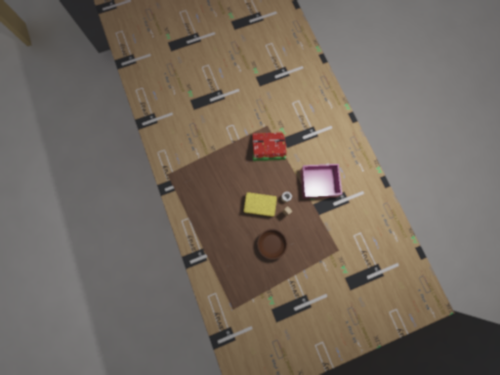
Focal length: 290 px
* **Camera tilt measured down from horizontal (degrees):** 78
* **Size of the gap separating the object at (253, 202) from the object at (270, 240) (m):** 0.045
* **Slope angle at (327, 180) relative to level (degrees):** 0
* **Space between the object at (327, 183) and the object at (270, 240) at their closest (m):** 0.155
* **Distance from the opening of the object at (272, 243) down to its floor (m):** 0.025
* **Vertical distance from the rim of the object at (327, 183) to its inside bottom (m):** 0.054
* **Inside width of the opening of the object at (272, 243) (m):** 0.100
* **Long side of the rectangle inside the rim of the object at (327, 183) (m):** 0.127
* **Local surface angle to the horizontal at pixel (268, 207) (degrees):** 0
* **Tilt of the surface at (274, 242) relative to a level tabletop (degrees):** 1
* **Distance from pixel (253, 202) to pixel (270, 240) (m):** 0.155
